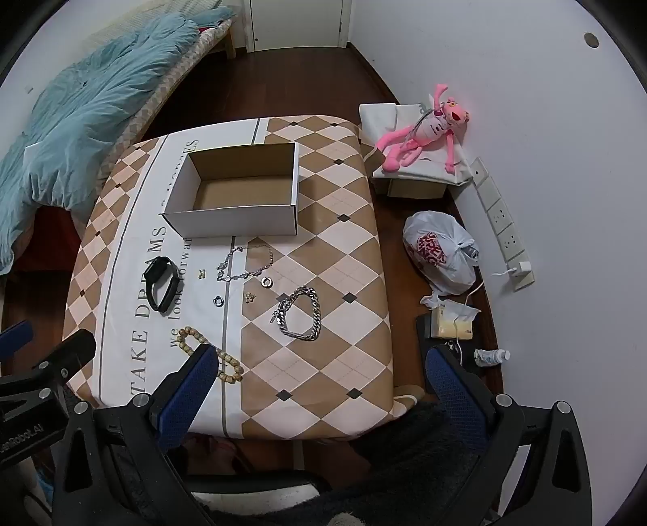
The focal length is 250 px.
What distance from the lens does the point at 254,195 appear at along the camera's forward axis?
1.195 feet

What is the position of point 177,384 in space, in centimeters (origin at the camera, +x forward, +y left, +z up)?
(7.3, 5.2, -3.9)

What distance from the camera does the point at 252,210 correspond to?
283 mm

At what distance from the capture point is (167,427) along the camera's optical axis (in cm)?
5.9

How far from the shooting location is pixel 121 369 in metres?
0.256

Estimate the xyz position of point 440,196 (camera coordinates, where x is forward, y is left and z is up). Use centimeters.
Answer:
(82.7, -44.2, 29.9)

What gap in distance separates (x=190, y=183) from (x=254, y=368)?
29.0cm

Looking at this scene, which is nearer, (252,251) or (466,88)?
(252,251)

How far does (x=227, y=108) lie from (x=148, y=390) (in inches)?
57.71

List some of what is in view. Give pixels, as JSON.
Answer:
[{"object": "chunky silver bracelet", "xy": [299, 316]}]

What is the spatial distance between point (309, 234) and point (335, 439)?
279mm

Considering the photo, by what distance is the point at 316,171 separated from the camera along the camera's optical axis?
0.390 metres

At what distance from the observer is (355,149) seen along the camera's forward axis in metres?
0.414

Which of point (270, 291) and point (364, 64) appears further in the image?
point (364, 64)

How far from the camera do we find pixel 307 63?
4.630 feet

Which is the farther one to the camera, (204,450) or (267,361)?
(204,450)

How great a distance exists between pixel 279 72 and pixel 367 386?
195.5cm

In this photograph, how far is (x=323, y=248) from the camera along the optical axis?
339 mm
